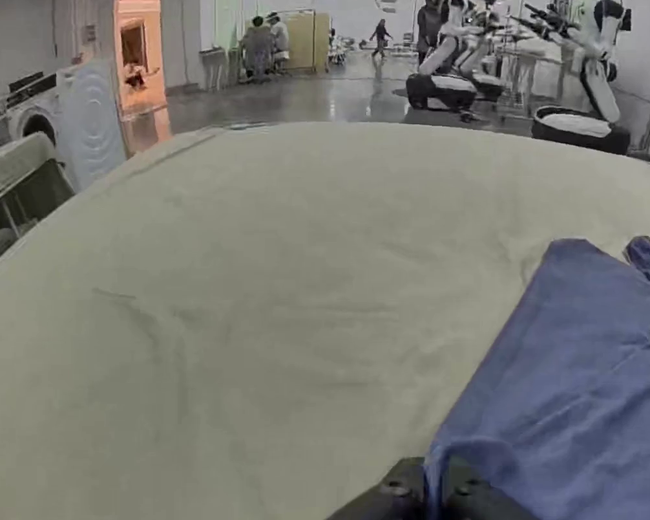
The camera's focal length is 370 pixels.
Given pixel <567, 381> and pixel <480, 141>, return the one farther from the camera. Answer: pixel <480, 141>
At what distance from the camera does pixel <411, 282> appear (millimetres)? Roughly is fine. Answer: roughly 351mm
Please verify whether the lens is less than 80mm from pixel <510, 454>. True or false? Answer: false
